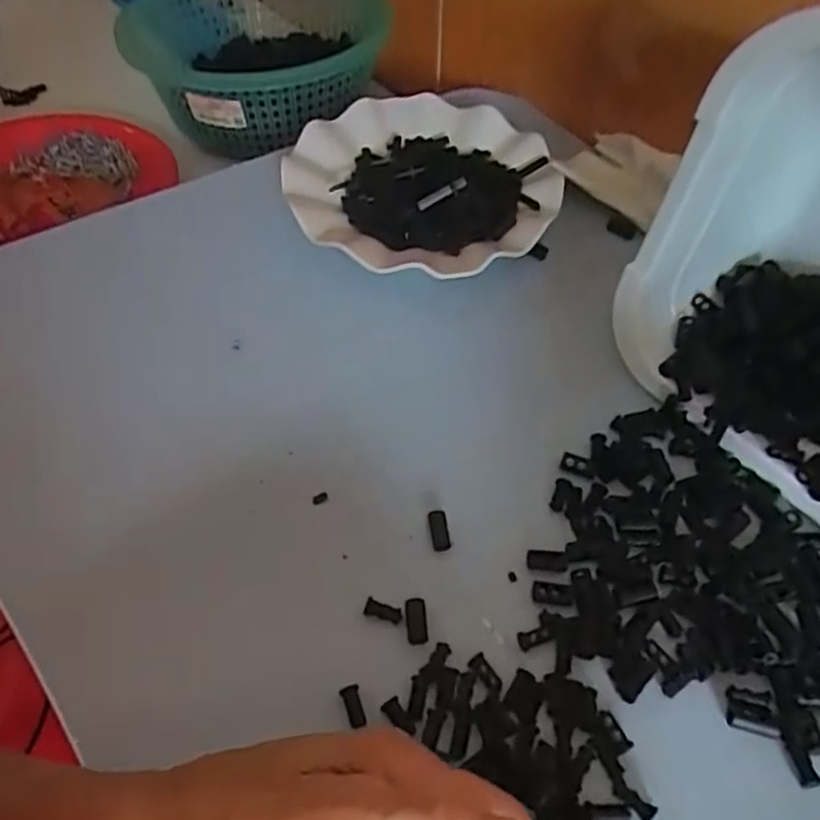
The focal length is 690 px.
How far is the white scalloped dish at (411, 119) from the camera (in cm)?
45.5
